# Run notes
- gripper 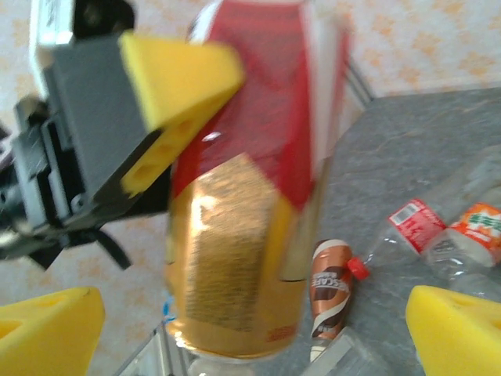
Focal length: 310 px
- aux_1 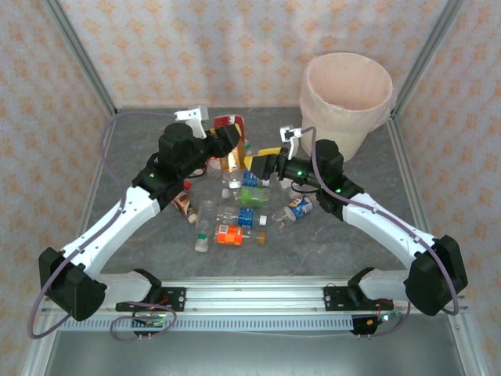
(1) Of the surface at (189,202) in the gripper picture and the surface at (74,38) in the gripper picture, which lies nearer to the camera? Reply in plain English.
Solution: the surface at (189,202) in the gripper picture
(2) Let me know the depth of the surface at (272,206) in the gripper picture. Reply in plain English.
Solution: Roughly 11.1 centimeters from the viewpoint.
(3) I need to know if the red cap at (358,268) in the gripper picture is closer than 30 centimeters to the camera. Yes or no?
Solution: No
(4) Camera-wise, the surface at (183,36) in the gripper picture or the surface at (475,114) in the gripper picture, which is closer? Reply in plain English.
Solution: Looks like the surface at (475,114) in the gripper picture.
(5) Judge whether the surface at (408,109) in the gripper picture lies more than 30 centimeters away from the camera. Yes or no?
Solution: Yes
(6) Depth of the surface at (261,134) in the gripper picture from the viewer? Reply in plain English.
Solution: The camera is 11.0 centimeters from the surface at (261,134) in the gripper picture.
